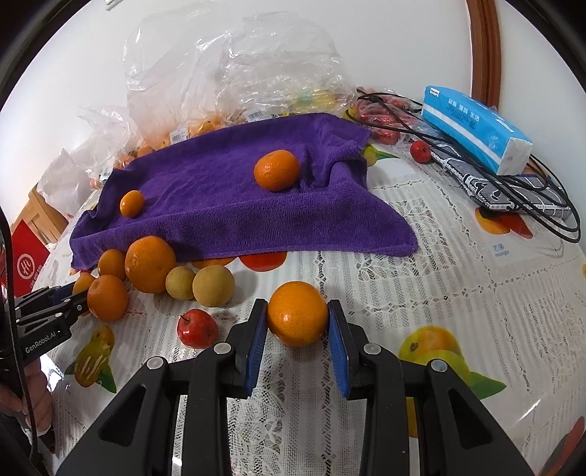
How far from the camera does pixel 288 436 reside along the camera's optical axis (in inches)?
3.18

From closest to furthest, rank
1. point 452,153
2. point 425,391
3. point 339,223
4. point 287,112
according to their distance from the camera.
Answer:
point 425,391, point 339,223, point 452,153, point 287,112

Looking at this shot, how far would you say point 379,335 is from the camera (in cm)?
11.2

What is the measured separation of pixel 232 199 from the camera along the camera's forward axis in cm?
21.0

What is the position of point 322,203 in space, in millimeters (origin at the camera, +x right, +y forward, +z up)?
(15, 137, 28)

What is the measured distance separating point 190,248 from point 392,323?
0.152 metres

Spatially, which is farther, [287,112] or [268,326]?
[287,112]

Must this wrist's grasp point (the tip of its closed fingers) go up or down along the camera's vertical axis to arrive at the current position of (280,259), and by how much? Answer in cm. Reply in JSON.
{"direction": "up", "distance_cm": 2.9}

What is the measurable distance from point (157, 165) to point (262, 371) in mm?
354

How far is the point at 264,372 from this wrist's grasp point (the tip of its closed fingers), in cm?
4.1

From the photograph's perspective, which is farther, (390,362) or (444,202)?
(444,202)

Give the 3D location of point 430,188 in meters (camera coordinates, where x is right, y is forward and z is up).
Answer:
(0.127, 0.182, 0.058)

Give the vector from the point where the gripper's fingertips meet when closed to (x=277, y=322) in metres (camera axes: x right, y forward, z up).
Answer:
(-0.011, -0.027, 0.002)

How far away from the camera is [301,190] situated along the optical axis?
0.196 m

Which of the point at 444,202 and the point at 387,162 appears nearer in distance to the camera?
the point at 444,202

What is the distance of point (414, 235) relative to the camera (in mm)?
150

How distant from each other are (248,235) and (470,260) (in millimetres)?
163

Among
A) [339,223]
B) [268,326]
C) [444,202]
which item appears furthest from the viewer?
[444,202]

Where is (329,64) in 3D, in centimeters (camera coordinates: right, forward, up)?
(3.9, 20.3, 22.3)

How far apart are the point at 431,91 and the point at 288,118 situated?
0.693 feet

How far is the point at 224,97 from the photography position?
278 millimetres

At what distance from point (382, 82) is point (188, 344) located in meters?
0.535

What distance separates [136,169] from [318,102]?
30.5cm

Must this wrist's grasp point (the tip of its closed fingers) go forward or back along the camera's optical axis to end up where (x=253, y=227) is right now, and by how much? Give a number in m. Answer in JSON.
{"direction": "forward", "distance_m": 0.022}

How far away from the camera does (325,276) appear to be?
5.67 inches

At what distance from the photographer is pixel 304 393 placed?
0.098 m

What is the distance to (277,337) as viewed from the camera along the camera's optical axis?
0.349 ft
